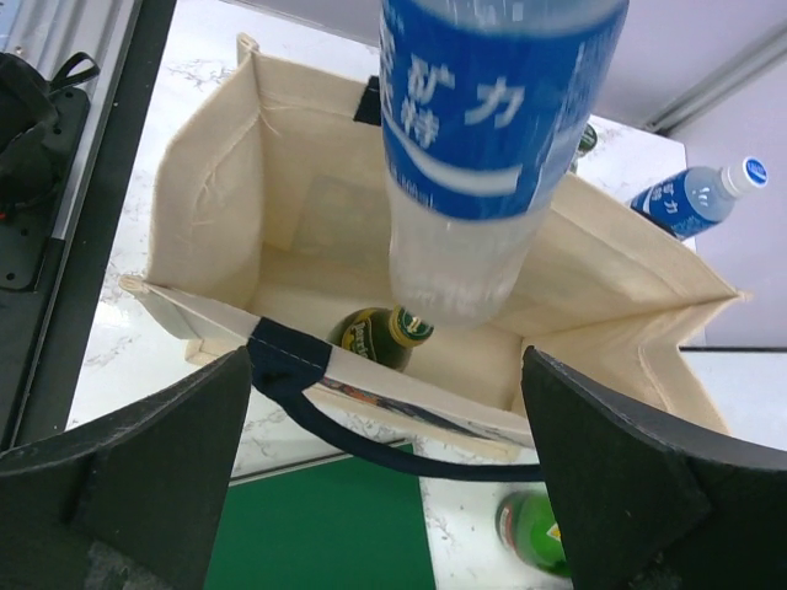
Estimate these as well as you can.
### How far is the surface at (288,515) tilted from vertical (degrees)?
Roughly 73 degrees

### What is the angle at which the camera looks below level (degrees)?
Roughly 67 degrees

